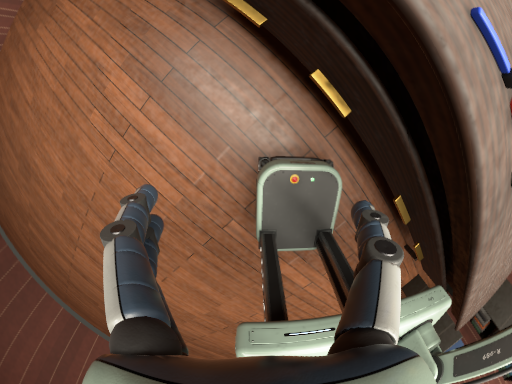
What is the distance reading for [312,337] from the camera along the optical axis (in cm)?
30.6

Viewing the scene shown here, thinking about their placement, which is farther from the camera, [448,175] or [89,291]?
[89,291]

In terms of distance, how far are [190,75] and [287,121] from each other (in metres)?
0.667

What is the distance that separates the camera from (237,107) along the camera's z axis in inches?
43.65

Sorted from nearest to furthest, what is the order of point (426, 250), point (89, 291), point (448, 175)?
point (448, 175) < point (426, 250) < point (89, 291)

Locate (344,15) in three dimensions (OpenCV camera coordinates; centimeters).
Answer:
(24.1, -48.1, 34.8)

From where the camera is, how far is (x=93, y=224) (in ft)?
4.688

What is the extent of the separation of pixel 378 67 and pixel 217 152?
100.0 cm

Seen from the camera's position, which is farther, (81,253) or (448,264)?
(81,253)

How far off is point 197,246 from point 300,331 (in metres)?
1.311

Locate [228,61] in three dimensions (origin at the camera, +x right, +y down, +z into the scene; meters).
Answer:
(-0.164, -0.777, 0.995)

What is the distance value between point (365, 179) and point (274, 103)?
84.1 centimetres

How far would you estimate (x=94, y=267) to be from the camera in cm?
166.6

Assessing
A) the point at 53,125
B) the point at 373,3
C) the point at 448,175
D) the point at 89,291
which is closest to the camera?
the point at 373,3

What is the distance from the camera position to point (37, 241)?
1584 mm

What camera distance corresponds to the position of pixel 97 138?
3.717ft

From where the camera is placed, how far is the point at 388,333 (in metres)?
0.038

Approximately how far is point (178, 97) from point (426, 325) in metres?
1.521

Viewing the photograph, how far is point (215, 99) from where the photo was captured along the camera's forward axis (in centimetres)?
108.6

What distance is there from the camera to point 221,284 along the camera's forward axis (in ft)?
5.498

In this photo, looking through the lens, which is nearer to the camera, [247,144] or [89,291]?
[247,144]

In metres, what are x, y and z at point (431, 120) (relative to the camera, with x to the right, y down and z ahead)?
(0.374, -0.152, 0.285)

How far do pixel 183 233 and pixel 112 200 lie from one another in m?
0.677
